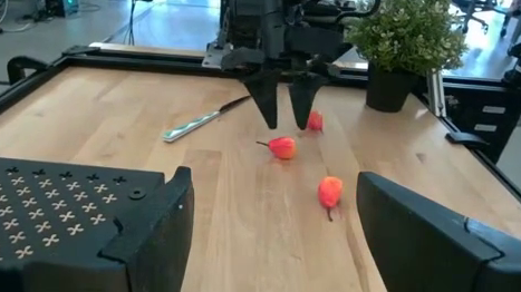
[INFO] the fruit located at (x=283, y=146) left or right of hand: Right.
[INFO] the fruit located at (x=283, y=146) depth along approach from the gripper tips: 35 centimetres.
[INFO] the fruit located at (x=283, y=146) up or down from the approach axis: Down.
